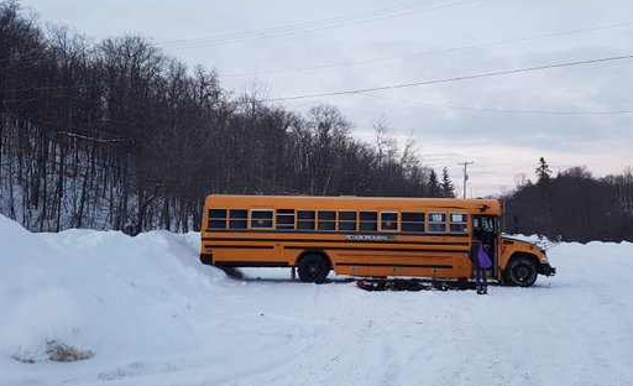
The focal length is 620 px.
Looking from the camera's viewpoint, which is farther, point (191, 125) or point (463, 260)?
point (191, 125)

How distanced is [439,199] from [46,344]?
1567cm

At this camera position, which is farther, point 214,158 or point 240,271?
point 214,158

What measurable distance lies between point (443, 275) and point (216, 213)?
7752 mm

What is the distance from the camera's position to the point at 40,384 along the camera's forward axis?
6.75 m

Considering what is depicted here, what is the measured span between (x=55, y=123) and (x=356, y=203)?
37.8 m

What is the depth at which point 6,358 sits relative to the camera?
6834mm

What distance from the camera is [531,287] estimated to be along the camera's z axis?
64.5 feet

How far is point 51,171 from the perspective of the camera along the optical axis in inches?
2038

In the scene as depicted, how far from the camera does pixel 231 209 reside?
820 inches

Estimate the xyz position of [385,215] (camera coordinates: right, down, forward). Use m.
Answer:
(2.29, 0.76, 20.67)

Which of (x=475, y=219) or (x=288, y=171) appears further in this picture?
(x=288, y=171)

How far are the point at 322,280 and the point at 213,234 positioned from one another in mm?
3907

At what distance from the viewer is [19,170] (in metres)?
48.2

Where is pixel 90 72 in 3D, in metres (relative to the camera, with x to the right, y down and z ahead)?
(-21.16, -11.31, 58.47)

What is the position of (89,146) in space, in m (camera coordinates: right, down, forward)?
(-21.02, -4.30, 57.85)

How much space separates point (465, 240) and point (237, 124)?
104ft

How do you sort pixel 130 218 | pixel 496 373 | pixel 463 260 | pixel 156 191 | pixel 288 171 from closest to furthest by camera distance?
pixel 496 373, pixel 463 260, pixel 156 191, pixel 130 218, pixel 288 171

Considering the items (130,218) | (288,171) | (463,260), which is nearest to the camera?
(463,260)

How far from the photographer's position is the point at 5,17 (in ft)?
138

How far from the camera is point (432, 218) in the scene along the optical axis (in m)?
20.5

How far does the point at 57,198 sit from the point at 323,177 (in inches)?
1438

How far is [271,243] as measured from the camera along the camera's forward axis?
67.6 ft
